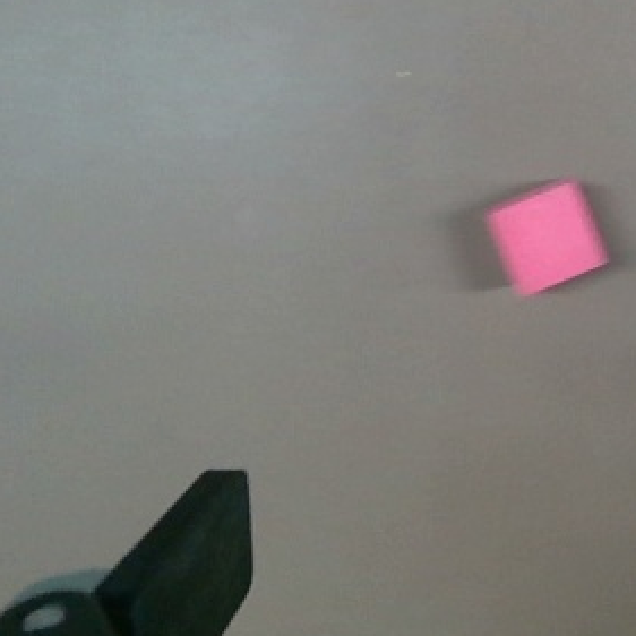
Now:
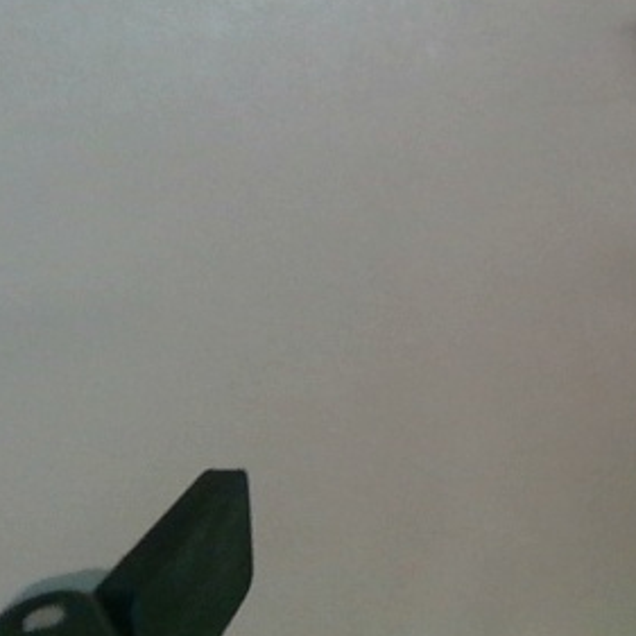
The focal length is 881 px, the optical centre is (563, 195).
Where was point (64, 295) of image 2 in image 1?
out of view
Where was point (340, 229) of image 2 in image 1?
[126, 382]
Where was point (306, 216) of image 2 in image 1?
[93, 365]
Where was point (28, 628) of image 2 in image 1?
on the gripper
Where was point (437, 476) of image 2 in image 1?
out of view
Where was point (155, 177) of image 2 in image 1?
out of view
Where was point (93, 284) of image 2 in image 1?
out of view
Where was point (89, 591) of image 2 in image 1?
on the gripper
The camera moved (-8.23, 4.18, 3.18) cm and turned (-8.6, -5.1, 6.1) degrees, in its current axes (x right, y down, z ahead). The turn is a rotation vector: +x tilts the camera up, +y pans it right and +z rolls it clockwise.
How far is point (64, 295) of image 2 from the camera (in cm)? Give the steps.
In image 1: out of view, so can't triangulate
Estimated depth ≈ 62.5 cm
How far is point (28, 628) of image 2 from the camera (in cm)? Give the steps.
In image 1: it moves with the camera, so can't triangulate
Estimated depth ≈ 10.2 cm
